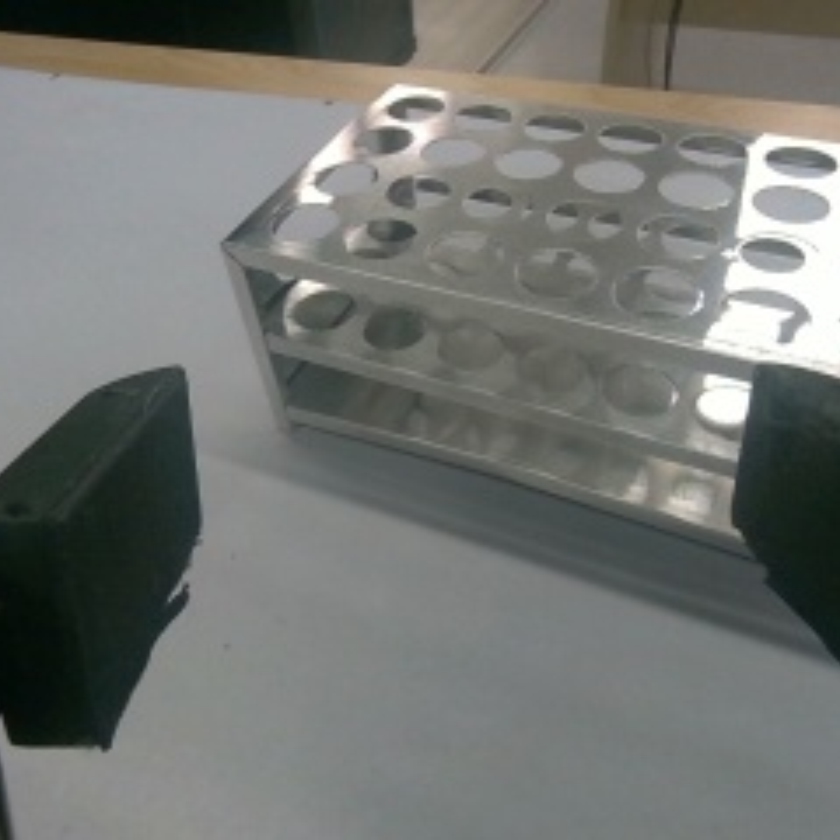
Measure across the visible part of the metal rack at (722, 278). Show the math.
Real size ≈ 11.3 cm
Edge pixels: (670, 526), (726, 131)
Apparent size = √((726 − 670)² + (526 − 131)²) = 399 px
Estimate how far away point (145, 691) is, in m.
0.193
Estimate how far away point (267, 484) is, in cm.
23.7
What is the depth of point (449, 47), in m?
2.263
